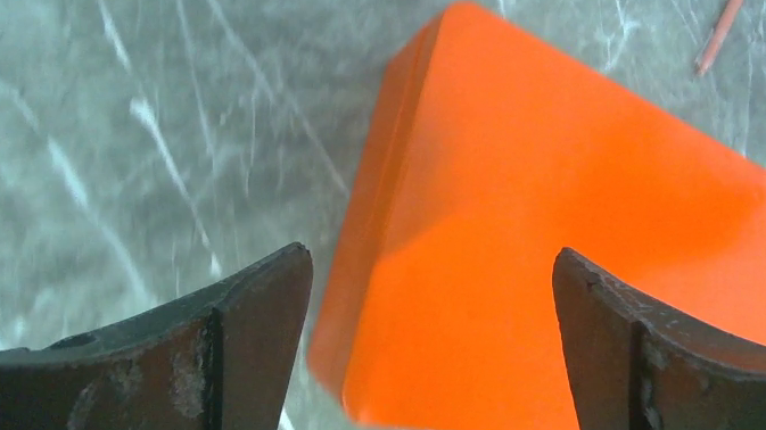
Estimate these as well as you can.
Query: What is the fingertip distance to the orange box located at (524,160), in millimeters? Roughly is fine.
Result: The orange box is 117 mm away.
